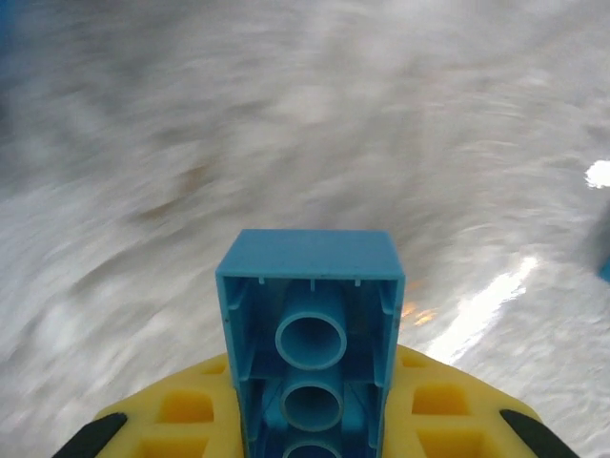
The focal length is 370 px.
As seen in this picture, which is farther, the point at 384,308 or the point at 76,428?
the point at 76,428

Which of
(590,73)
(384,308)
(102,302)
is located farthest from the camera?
(102,302)

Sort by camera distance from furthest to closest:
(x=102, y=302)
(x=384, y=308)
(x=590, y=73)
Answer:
(x=102, y=302) → (x=590, y=73) → (x=384, y=308)

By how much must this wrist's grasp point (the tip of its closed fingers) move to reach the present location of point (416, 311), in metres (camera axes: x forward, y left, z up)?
(0.025, -0.034, 0.009)

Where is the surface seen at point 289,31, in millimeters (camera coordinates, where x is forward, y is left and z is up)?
(107, 5, 57)

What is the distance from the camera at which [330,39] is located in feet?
0.35

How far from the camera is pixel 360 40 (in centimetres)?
10.5

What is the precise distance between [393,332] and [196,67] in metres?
0.10

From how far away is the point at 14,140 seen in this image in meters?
0.13

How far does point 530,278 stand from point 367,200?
5.4 centimetres

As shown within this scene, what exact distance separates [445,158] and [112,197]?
0.11 metres

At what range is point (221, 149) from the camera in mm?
118

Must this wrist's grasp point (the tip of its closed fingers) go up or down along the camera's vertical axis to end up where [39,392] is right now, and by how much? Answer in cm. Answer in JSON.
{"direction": "down", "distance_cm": 3.2}

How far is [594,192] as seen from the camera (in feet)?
0.34

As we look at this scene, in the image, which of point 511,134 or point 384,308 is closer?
point 384,308

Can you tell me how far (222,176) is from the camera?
0.12 meters

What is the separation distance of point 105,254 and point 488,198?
5.08 inches

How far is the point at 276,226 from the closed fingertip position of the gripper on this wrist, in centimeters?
4.6

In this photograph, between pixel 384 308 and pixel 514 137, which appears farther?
pixel 514 137

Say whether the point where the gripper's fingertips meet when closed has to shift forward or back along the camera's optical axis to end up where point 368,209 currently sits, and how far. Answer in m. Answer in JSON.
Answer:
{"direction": "forward", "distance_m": 0.021}

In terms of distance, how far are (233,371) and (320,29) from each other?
0.09 metres

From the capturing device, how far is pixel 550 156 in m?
0.10

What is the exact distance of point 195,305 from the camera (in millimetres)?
131

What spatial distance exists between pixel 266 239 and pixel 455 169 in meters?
0.07

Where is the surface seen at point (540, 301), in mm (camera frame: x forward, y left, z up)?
(111, -71, -22)

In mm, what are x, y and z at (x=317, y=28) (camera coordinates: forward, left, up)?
(106, -3, 58)

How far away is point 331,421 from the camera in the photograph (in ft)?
0.24
